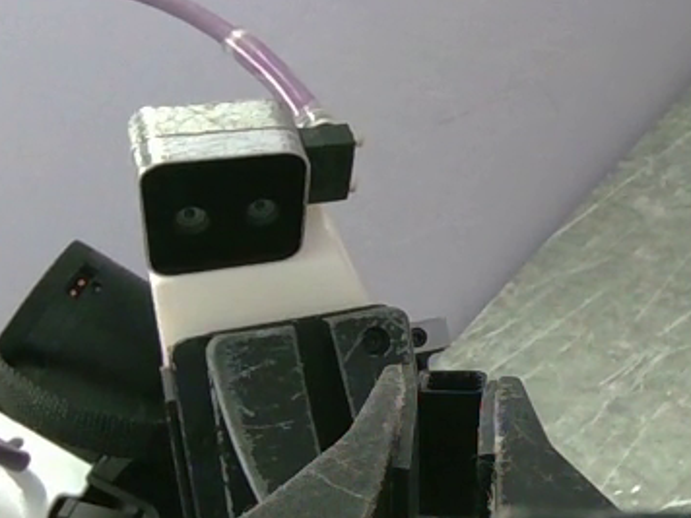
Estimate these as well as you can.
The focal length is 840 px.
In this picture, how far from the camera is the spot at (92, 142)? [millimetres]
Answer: Its depth is about 702 mm.
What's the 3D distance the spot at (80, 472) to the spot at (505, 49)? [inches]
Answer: I get 21.6 in.
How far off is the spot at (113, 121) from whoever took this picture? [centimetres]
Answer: Roughly 70.2 cm from the viewpoint.
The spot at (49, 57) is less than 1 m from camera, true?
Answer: Yes
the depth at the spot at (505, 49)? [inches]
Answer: The camera is 29.8 in from the spot at (505, 49).
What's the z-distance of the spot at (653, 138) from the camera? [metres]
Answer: The spot at (653, 138) sits about 0.762 m away.
